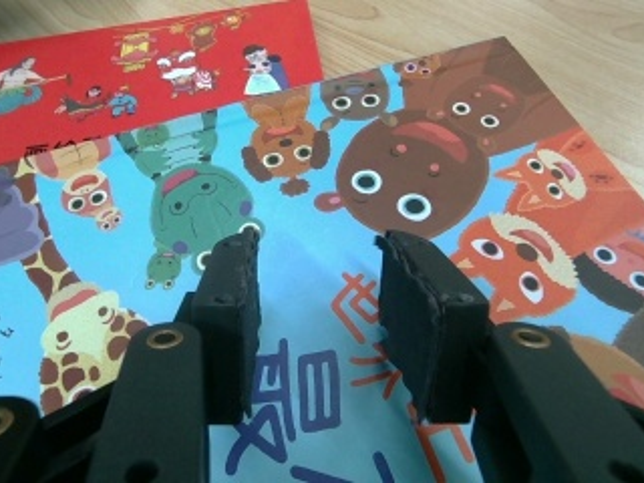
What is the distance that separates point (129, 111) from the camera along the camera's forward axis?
16.3 centimetres

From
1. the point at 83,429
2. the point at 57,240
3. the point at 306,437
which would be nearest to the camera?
the point at 83,429

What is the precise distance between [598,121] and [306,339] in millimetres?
141

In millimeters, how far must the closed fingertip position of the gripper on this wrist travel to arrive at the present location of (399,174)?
42

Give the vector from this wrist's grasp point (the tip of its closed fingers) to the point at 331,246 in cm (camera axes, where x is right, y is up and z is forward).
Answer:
(0.3, 0.5, 0.9)

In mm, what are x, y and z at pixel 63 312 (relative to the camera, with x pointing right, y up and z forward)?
(-70, -19, 112)

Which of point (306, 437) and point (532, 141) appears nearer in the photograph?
point (306, 437)

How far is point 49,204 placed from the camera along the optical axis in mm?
130

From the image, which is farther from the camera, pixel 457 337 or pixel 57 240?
pixel 57 240

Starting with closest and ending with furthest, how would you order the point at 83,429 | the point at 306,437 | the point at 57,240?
the point at 83,429
the point at 306,437
the point at 57,240

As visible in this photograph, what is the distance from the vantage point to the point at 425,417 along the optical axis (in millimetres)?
76

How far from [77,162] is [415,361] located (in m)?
0.124

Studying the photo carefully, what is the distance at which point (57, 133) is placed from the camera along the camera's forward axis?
159 mm

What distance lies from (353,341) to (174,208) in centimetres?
6.6

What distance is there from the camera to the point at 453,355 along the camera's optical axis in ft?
0.236

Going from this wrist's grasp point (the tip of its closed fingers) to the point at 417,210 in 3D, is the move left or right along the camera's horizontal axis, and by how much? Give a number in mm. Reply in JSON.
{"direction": "right", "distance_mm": 28}

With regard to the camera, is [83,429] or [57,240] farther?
[57,240]

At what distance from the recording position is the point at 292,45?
180mm

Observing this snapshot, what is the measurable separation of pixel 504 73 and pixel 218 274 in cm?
12.9

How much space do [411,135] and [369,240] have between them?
41mm

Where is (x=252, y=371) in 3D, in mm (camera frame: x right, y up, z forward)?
(-13, -24, 80)

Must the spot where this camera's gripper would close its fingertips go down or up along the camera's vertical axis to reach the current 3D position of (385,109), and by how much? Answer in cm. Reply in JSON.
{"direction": "up", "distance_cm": 5.0}

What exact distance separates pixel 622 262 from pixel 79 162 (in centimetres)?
16.2

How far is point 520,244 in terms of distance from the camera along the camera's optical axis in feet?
0.400

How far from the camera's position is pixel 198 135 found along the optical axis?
0.469 ft

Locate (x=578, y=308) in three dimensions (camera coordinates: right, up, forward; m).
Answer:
(0.063, -0.017, 0.113)

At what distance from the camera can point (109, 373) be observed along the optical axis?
0.105m
